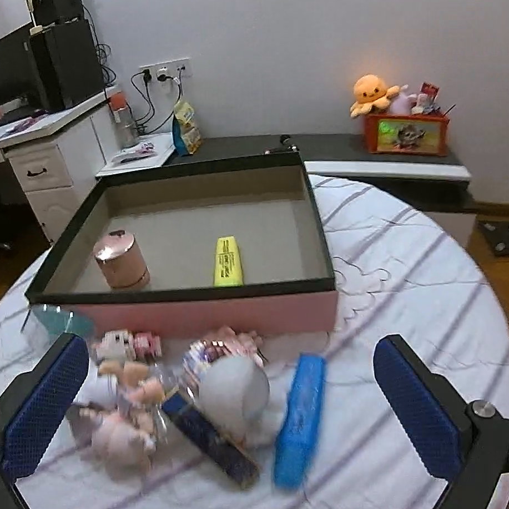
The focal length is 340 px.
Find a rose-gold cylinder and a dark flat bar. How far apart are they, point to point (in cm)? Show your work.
Rose-gold cylinder: pixel (122, 260), depth ≈ 31.7 cm
Dark flat bar: pixel (213, 438), depth ≈ 19.1 cm
Offset across the image ≈ 14.0 cm
Depth offset = 31.7 − 19.1 = 12.6 cm
Total distance = √(offset across the image² + depth offset²) = √(14.0² + 12.6²) = 18.8 cm
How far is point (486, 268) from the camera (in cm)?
113.7
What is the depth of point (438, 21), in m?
0.979
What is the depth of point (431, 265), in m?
0.306
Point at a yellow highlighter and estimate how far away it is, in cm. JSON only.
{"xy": [228, 261], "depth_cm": 33.7}
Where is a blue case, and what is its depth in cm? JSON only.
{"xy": [300, 421], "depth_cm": 20.3}
